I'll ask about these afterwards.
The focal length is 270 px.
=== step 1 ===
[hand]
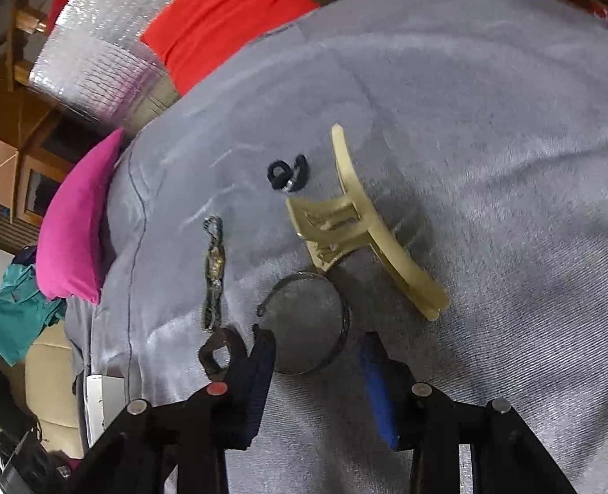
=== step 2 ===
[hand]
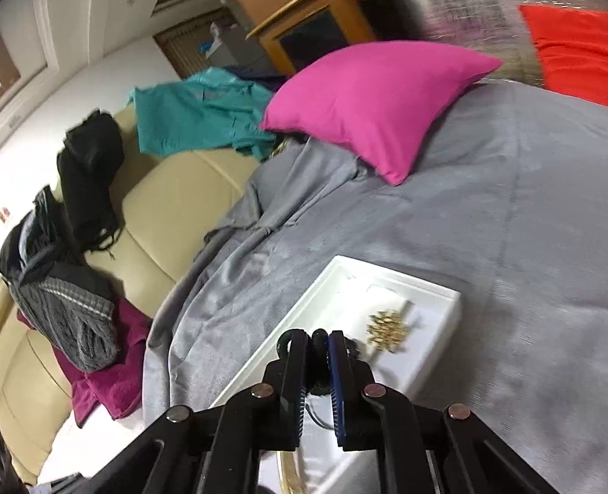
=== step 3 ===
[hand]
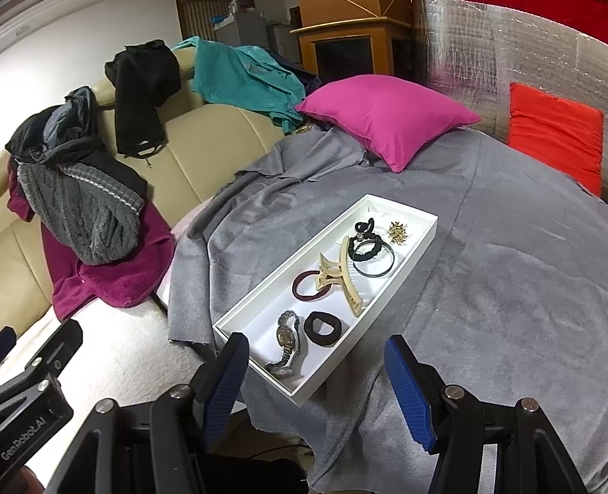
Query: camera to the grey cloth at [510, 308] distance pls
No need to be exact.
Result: 0.29 meters.
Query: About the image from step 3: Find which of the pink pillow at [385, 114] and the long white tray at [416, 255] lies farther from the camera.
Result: The pink pillow.
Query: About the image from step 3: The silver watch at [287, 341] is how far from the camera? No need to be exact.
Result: 0.31 meters.
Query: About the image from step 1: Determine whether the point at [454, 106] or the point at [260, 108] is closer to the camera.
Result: The point at [454, 106].
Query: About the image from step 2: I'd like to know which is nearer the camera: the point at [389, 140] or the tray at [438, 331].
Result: The tray at [438, 331].
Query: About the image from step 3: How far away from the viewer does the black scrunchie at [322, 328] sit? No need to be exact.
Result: 0.32 meters.
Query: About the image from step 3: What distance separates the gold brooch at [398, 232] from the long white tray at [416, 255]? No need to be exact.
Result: 0.07 meters.
